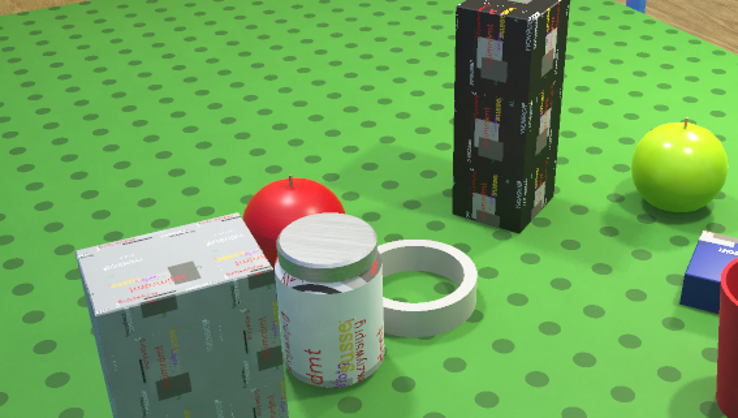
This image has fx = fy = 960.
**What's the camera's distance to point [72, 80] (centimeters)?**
Point [72, 80] sits about 112.5 cm away.

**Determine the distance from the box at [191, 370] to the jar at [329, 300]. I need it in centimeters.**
Around 12.9 cm.

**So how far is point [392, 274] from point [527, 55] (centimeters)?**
I get 20.2 cm.

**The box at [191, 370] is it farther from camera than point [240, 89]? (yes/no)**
no

